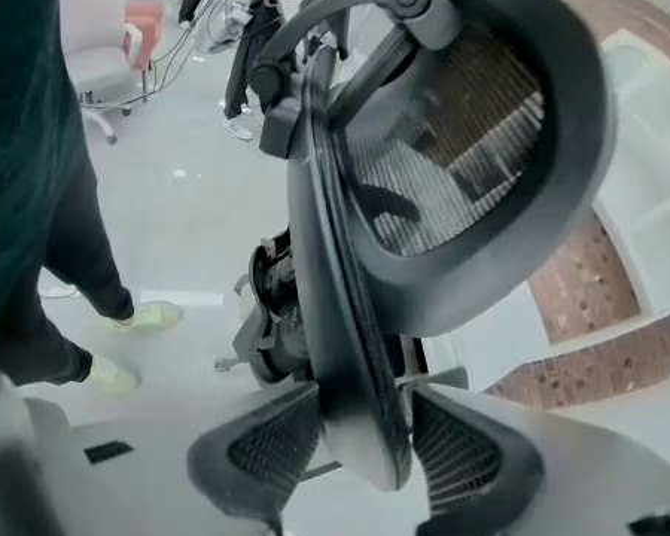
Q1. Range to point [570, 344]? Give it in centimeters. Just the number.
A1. 55.3

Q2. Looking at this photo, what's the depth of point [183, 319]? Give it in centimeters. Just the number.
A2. 95.7

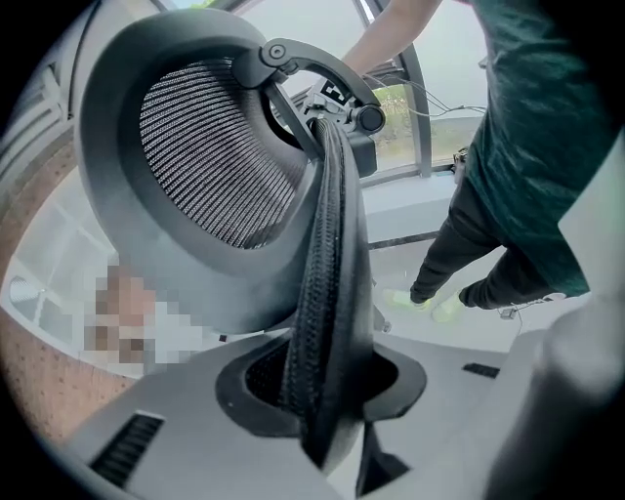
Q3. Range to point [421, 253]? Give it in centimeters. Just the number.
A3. 95.6

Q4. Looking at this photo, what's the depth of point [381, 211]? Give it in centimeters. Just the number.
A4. 86.5

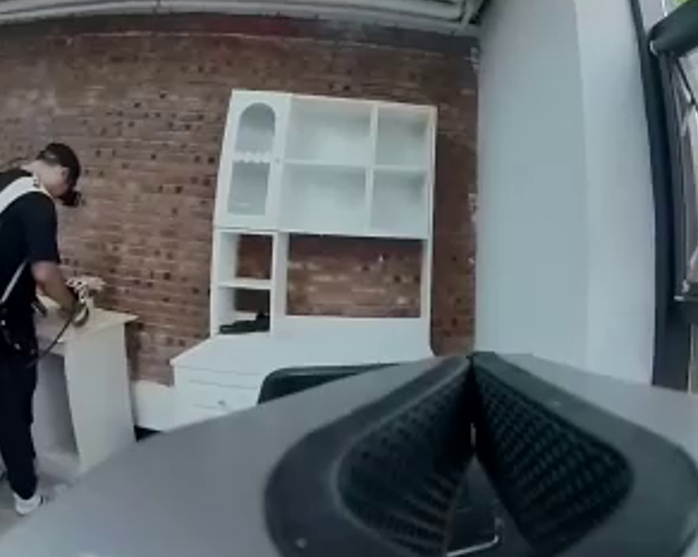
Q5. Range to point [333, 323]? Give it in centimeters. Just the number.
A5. 194.2

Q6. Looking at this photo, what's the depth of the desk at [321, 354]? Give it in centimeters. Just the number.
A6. 158.9

